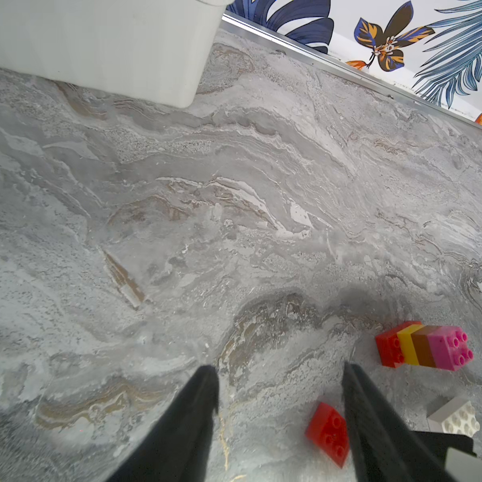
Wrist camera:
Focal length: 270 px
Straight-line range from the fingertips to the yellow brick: 255 millimeters.
